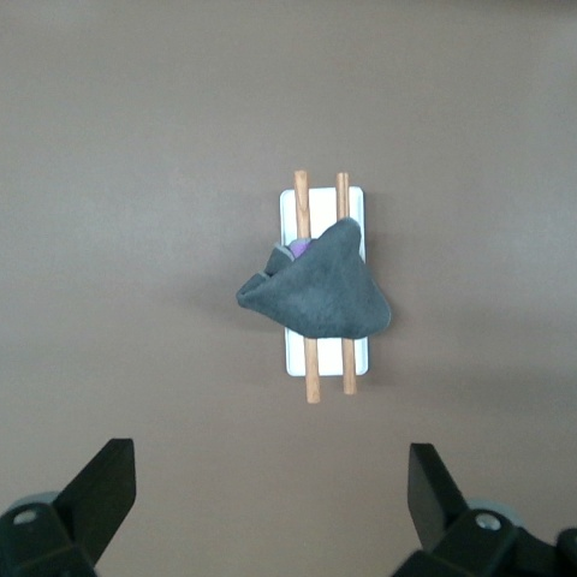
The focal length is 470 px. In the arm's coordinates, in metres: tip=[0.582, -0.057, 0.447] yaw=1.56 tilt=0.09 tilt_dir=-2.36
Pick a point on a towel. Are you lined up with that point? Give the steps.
Towel: pixel (322, 295)
Going straight down, the gripper lands at: (313, 345)
Gap right in the picture ≈ 0.011 m
Gap up in the picture ≈ 0.053 m
Picture right, in the arm's axes = (cos(yaw), sin(yaw)) = (cos(1.56), sin(1.56)) = (0.011, 1.000)
Picture up, in the arm's axes = (-sin(yaw), cos(yaw)) = (-1.000, 0.011)
Move = gap right × picture right + gap up × picture up = 0.011 × (0.011, 1.000) + 0.053 × (-1.000, 0.011) = (-0.053, 0.012) m
Target = tip + move = (0.582, -0.057) + (-0.053, 0.012) = (0.529, -0.045) m
Length of the move = √((-0.053)² + 0.012²) = 0.054 m
Lined up (within 0.02 m)? 0.054 ≥ 0.02, so no
